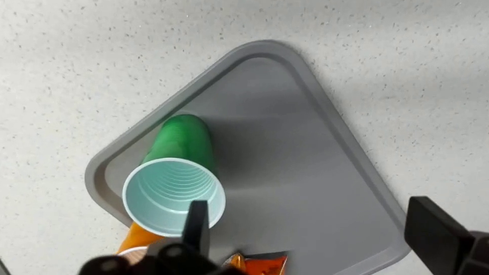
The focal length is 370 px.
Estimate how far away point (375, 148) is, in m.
0.456
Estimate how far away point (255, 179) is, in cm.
47.2
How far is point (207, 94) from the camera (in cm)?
40.1
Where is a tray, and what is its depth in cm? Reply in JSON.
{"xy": [312, 206], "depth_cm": 50.4}
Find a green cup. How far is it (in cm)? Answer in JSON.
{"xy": [173, 180], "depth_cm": 39.5}
